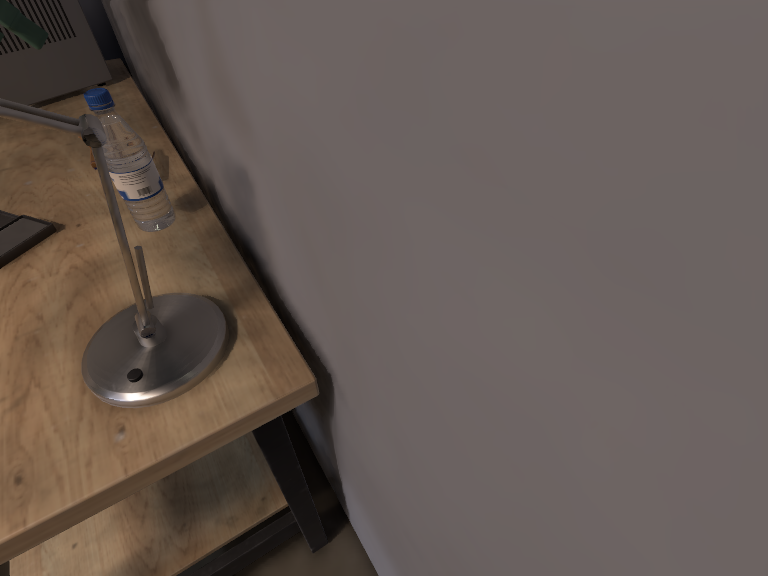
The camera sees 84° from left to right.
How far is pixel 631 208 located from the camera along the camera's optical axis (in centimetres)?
10.7

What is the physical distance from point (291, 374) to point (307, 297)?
0.106 m

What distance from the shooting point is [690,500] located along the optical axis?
0.417ft

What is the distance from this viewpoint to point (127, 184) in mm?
645

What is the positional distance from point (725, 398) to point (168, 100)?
3.288 ft

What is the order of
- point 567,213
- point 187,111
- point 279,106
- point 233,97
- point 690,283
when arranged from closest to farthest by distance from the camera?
point 690,283 < point 567,213 < point 279,106 < point 233,97 < point 187,111

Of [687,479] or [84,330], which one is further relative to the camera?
[84,330]

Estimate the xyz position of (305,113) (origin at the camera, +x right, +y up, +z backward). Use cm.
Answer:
(-4.9, 10.8, -26.6)

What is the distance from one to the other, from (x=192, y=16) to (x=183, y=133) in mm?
502

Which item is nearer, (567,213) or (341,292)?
(567,213)

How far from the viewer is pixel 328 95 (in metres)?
0.228

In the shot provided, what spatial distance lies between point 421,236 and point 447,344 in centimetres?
6.0

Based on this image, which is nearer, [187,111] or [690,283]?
[690,283]

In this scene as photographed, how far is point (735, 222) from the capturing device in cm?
8.8

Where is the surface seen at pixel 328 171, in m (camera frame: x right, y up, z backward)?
(-0.035, 0.074, -0.271)

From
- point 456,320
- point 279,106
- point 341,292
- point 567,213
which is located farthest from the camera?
point 341,292

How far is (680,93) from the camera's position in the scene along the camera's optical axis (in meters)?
0.088

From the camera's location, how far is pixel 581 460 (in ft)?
0.541

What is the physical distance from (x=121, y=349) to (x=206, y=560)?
2.598 feet

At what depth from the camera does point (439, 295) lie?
8.27 inches

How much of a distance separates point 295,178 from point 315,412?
58.0 centimetres

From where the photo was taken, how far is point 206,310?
56.3cm

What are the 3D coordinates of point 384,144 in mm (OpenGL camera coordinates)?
(0, 66, -198)
